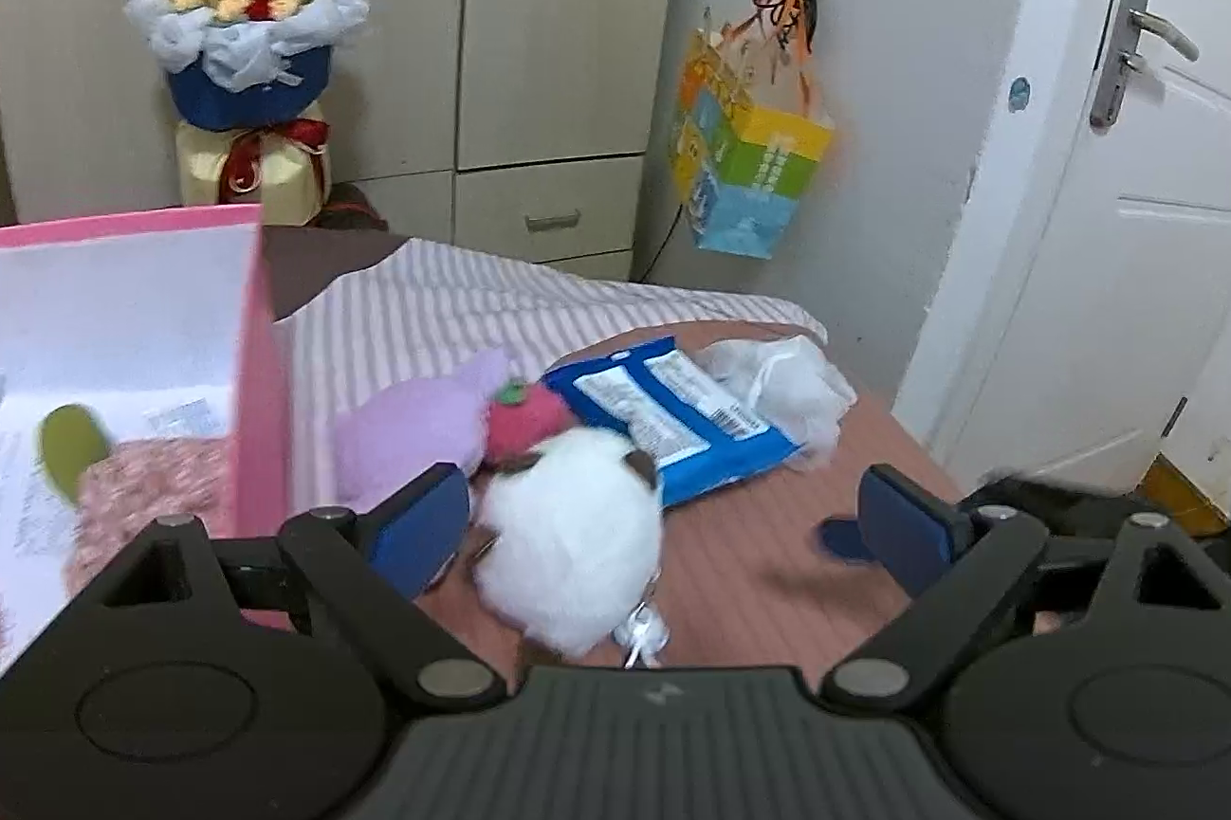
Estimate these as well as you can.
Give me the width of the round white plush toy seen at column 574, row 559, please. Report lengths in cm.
6.9 cm
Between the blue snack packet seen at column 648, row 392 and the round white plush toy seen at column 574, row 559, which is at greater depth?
the blue snack packet
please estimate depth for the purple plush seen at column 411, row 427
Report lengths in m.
0.291 m
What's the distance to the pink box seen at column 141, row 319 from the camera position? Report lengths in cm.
30.2 cm
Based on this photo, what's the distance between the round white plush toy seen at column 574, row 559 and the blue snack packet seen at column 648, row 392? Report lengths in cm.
15.3 cm
